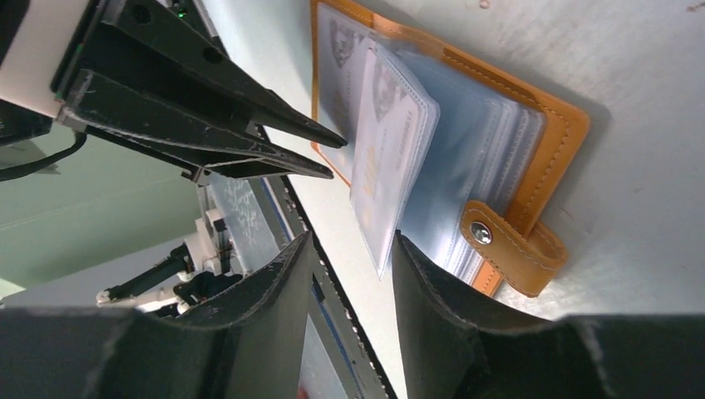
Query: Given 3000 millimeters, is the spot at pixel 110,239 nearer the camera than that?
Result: Yes.
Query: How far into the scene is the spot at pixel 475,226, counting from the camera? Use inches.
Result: Estimated at 5.2 inches.
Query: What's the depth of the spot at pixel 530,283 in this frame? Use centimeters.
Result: Roughly 12.2 centimeters.
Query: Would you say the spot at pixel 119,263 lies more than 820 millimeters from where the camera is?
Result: Yes.
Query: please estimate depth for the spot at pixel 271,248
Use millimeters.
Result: Roughly 491 millimeters.
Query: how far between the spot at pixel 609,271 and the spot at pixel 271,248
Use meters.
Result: Estimated: 0.430 meters.
